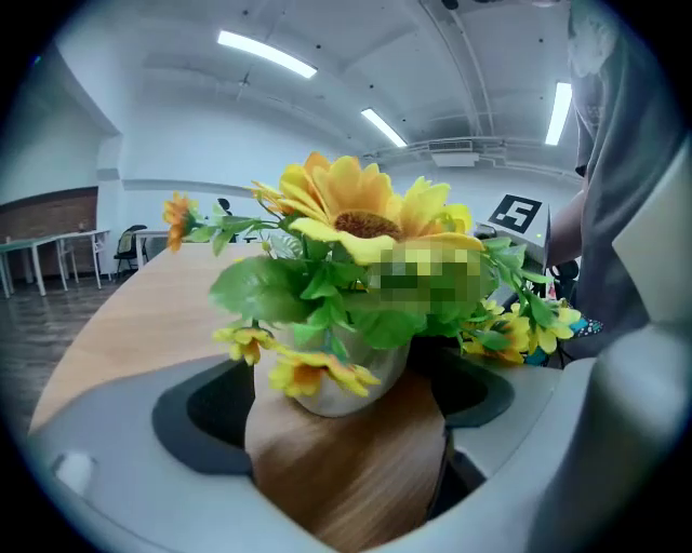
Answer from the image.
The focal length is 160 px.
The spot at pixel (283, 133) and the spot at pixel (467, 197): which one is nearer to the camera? The spot at pixel (283, 133)
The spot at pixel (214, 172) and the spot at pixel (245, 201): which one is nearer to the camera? The spot at pixel (214, 172)
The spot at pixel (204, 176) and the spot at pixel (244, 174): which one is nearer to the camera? The spot at pixel (204, 176)
